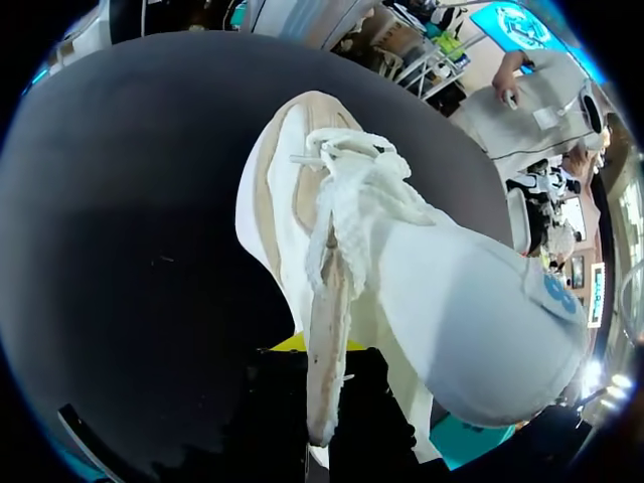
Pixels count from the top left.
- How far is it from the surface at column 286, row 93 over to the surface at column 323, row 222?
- The straight-line distance between the surface at column 286, row 93 and the surface at column 323, row 222 is 21.2 cm.
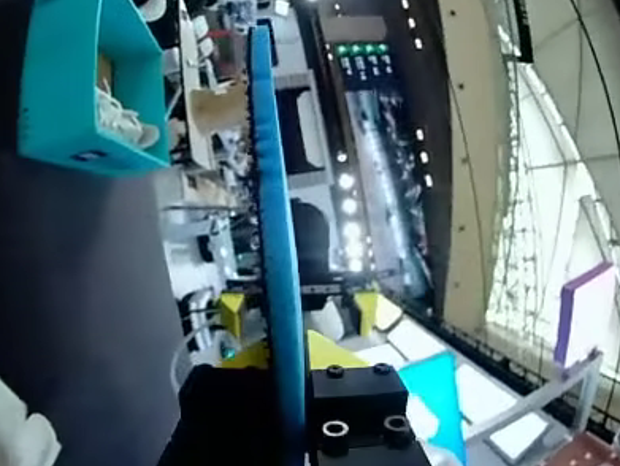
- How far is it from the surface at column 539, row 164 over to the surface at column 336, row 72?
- The straight-line distance between the surface at column 539, row 164 and the surface at column 336, row 72 is 424.8 cm.
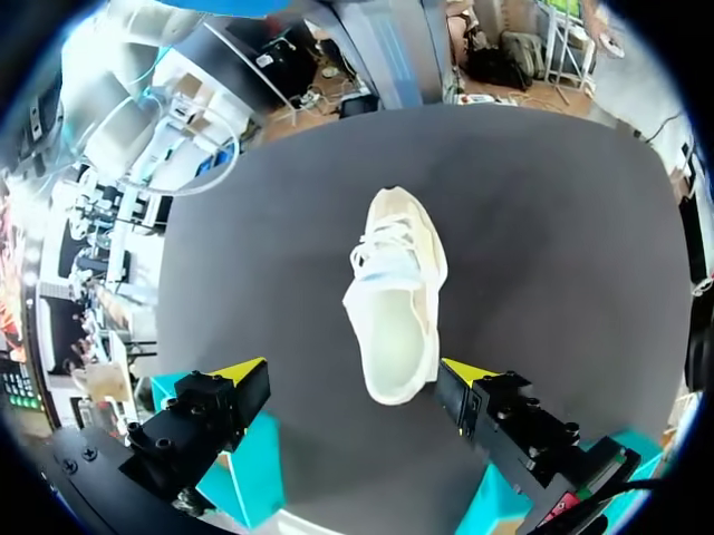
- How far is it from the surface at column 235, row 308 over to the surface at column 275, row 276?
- The straight-line distance between the surface at column 235, row 308 and the surface at column 275, row 276 is 13.4 cm.
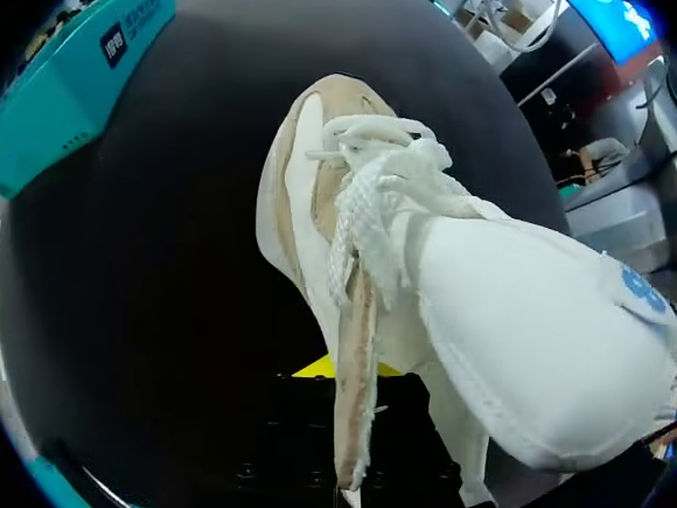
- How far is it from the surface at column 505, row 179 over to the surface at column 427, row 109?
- The straight-line distance between the surface at column 505, row 179 and the surface at column 427, row 109 is 13.1 cm.
